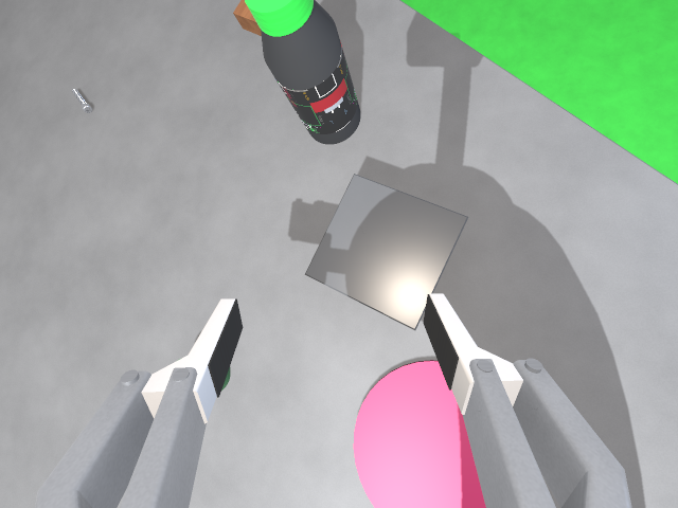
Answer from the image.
In camera coordinates, the coaster seen at [415, 442] has a depth of 19.1 centimeters.
The surface at [171, 129] is at a depth of 28.3 centimeters.
Looking through the camera, the bolt seen at [83, 102] is about 30.8 centimeters away.
